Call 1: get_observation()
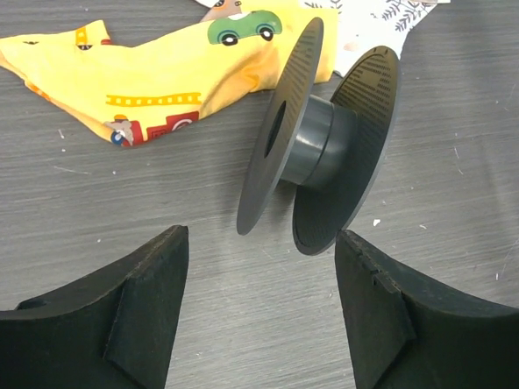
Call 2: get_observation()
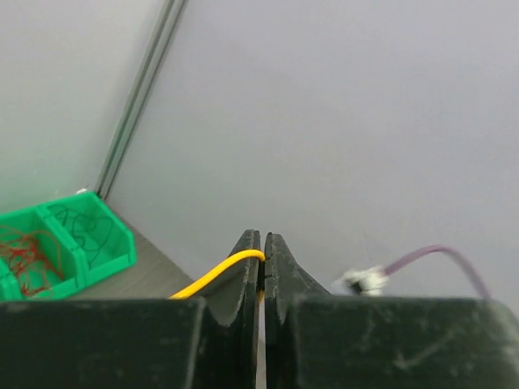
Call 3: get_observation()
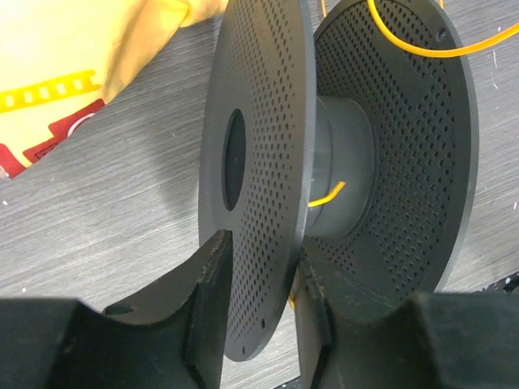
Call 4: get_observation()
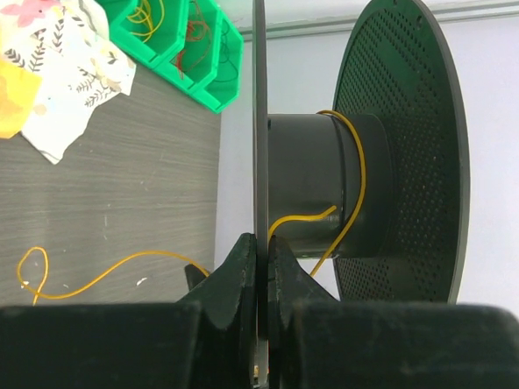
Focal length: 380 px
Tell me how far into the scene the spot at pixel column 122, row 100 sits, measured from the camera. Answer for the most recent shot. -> The depth of the spot at pixel column 122, row 100 is 63 cm.
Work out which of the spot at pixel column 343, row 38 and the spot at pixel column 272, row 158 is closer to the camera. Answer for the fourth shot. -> Of the spot at pixel column 343, row 38 and the spot at pixel column 272, row 158, the shallower in depth is the spot at pixel column 272, row 158.
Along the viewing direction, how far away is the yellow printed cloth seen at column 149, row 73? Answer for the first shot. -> Judging by eye, the yellow printed cloth seen at column 149, row 73 is 41 cm from the camera.
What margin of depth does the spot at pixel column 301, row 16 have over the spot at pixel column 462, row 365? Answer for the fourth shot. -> The depth of the spot at pixel column 301, row 16 minus the depth of the spot at pixel column 462, row 365 comes out to 85 cm.
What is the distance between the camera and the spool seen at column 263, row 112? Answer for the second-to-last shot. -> The camera depth at the spool seen at column 263, row 112 is 14 cm.
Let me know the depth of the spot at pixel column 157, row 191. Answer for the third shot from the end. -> The camera is separated from the spot at pixel column 157, row 191 by 91 cm.
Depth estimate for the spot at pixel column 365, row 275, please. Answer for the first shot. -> The range from the camera to the spot at pixel column 365, row 275 is 10 cm.
